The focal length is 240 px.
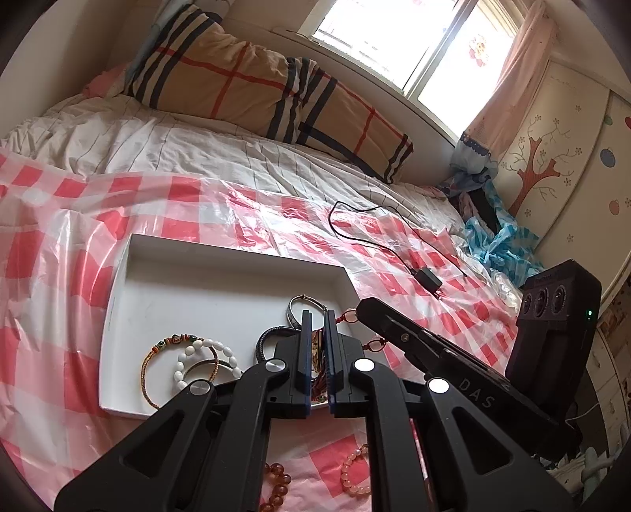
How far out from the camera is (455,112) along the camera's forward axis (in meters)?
1.12

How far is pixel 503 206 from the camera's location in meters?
1.12

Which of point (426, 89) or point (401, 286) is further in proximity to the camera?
point (426, 89)

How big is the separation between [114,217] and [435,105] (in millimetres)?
1562

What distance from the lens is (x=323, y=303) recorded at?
330mm

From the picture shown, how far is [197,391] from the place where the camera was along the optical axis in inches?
2.48

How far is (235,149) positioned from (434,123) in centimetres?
109.7

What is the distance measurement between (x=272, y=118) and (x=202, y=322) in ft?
2.38

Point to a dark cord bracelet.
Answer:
[264,338]

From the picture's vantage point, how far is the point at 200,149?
524mm

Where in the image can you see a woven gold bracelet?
[147, 373]

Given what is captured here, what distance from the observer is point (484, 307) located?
0.54 m

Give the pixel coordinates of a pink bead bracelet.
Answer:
(352, 473)

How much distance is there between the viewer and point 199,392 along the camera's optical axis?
0.205 feet

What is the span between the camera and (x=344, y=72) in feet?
2.68

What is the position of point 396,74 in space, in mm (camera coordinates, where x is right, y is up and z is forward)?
(473, 1041, 1043)

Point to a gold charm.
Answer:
(317, 348)

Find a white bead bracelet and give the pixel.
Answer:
[205, 360]

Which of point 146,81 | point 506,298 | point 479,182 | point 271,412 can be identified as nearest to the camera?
point 271,412

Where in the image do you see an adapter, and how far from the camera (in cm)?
[427,277], 53.6 cm

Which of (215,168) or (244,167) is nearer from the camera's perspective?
(215,168)

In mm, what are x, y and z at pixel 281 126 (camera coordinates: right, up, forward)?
(-111, 446, 746)

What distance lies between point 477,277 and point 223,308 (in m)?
0.85
